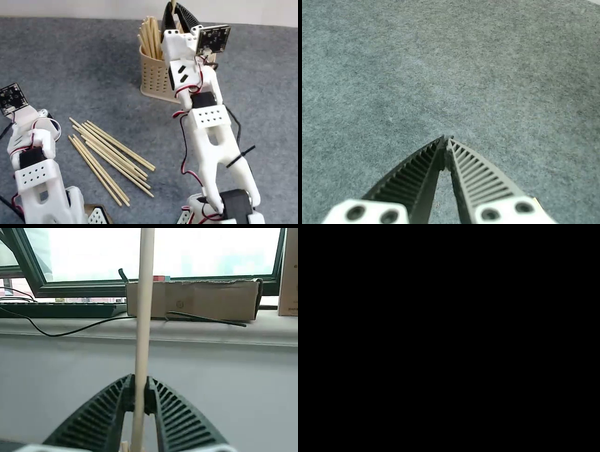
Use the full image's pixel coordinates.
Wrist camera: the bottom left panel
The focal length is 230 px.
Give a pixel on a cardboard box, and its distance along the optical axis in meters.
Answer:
(194,301), 0.317 meters

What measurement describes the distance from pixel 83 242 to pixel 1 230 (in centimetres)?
27.2

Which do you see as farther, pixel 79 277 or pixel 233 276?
pixel 79 277

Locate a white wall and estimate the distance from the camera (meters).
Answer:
[230, 388], 0.357 meters

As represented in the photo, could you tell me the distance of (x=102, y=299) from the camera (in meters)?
0.808

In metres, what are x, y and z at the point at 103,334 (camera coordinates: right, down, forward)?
(-0.073, -0.009, 0.370)

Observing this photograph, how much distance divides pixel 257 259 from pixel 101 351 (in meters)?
0.532

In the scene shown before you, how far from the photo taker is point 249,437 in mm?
362

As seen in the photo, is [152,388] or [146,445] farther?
[146,445]

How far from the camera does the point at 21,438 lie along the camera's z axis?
51.1 centimetres

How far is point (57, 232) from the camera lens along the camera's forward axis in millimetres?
758

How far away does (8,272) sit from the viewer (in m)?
0.966

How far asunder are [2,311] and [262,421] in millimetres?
461

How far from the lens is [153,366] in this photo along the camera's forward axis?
390mm

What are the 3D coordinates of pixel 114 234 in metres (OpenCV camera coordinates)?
(-0.109, -0.332, 0.724)

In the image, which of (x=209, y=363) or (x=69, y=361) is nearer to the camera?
(x=209, y=363)

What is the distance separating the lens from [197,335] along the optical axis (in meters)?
0.326

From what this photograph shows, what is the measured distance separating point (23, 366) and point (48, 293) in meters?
0.446

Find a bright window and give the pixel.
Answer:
(204,241)

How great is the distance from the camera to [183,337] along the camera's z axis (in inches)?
13.21
